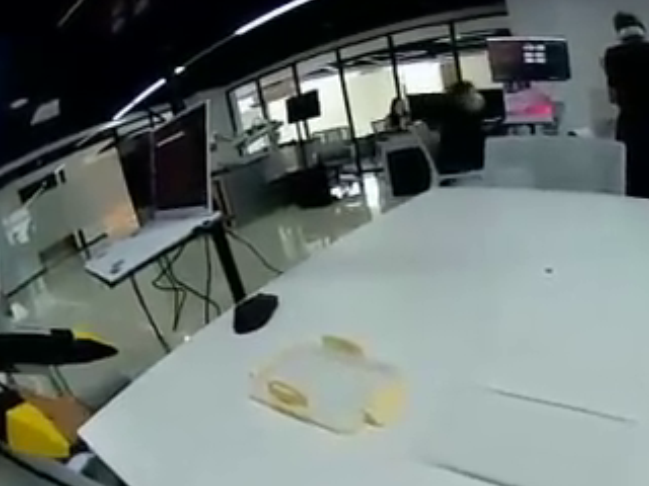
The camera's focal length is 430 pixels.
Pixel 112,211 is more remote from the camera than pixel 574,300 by five hundred eighteen centimetres.
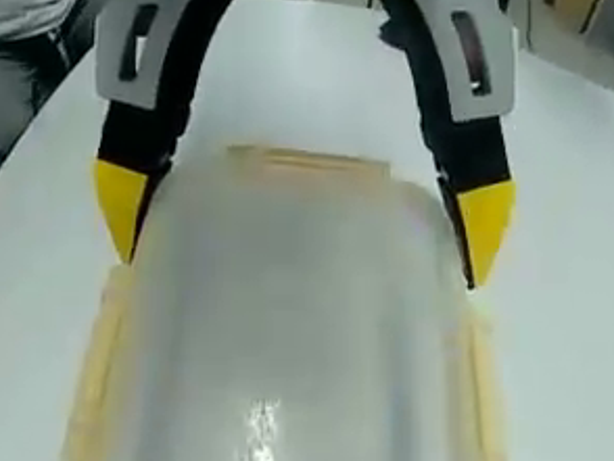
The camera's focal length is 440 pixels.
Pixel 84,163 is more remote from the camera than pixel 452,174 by thirteen centimetres.
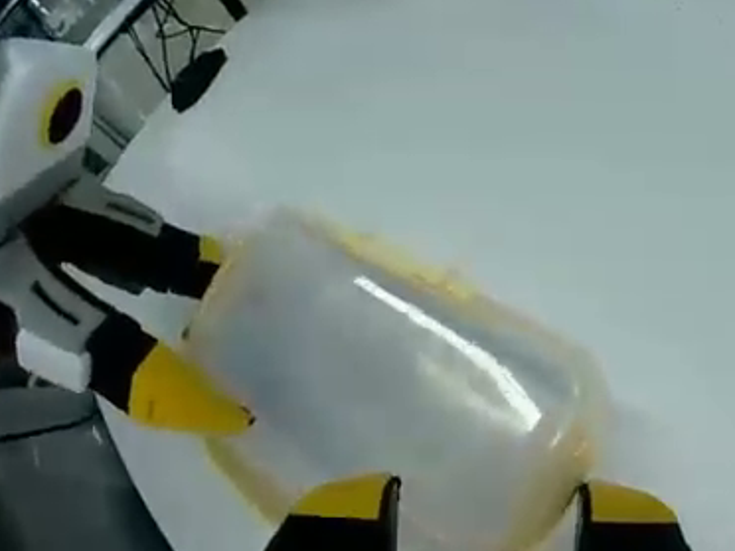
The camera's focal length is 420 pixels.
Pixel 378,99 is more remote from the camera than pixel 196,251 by twelve centimetres.
